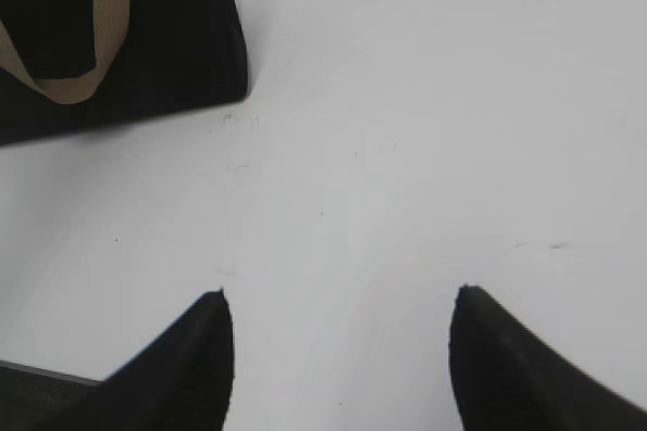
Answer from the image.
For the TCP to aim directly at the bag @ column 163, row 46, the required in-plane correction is 0.14 m to the left and 0.02 m up.
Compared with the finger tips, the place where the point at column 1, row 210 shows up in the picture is higher.
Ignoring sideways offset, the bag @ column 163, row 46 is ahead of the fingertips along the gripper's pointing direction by 0.34 m.
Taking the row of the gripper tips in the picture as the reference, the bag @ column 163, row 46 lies above it.
